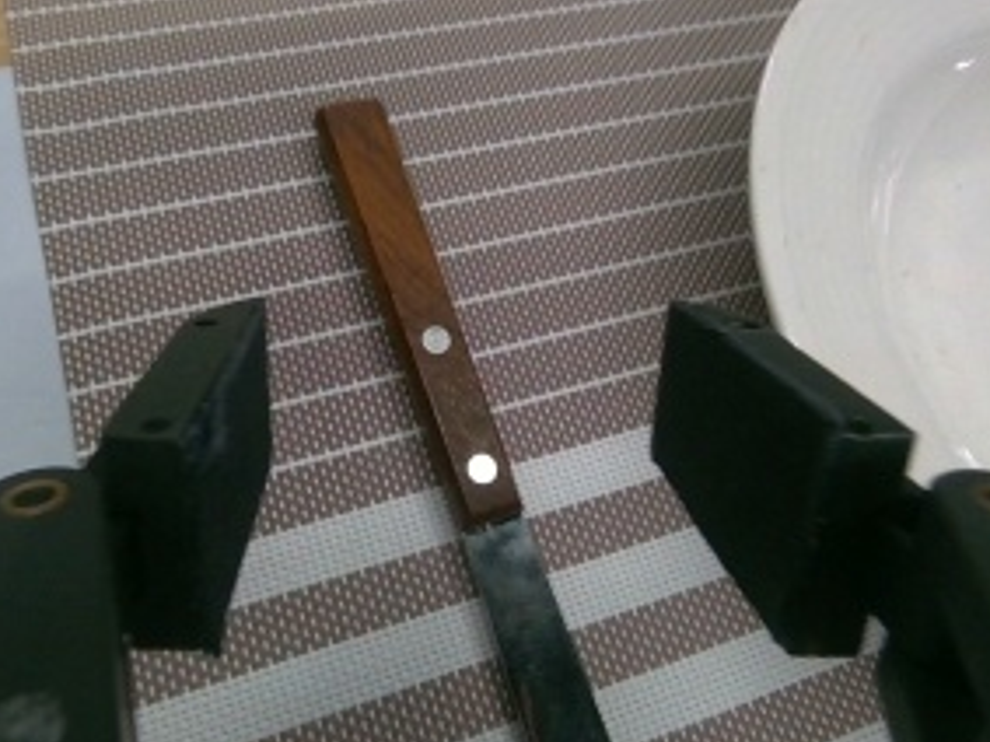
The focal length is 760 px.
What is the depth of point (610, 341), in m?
0.171
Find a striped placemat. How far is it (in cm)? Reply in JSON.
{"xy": [554, 50], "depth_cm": 20.1}
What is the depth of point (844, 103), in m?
0.164
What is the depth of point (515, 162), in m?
0.186
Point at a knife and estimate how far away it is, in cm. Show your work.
Position in the image: (561, 722)
Edge pixels: (432, 448), (495, 425)
Apparent size = sqrt((495 - 432)^2 + (448 - 425)^2) = 67 px
Actual size: about 1.3 cm
Depth = focal length * actual size / apparent size = 760 * 1.3 / 67 = 14.7 cm
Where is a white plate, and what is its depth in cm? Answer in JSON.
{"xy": [942, 159], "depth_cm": 18.8}
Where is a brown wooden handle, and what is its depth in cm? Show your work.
Position in the image: (365, 159)
Edge pixels: (344, 101), (496, 519)
Apparent size = sqrt((496 - 344)^2 + (519 - 101)^2) = 445 px
Actual size: about 9.8 cm
Depth = focal length * actual size / apparent size = 760 * 9.8 / 445 = 16.7 cm
